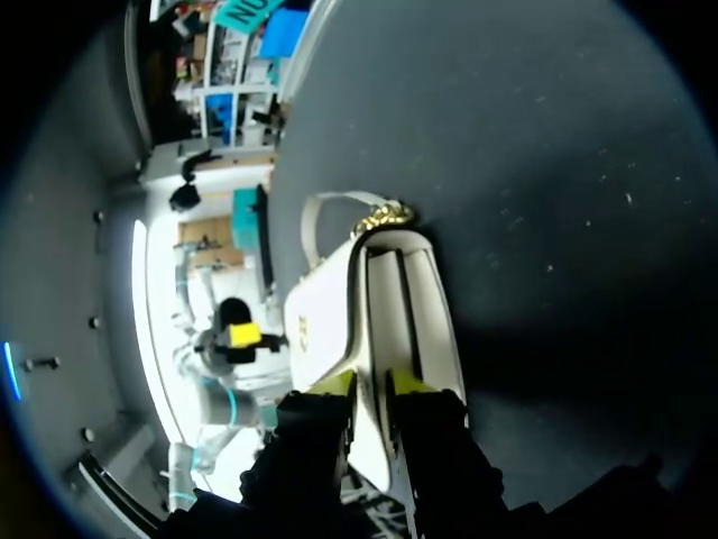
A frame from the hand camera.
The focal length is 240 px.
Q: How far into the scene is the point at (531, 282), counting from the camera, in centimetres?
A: 7.8 cm
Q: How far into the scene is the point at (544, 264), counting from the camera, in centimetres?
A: 7.2 cm
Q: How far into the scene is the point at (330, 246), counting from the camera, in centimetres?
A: 25.9 cm
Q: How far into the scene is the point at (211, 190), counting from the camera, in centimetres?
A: 287.2 cm
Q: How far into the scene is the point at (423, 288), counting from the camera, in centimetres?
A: 12.5 cm
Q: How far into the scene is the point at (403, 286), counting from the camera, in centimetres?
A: 11.5 cm
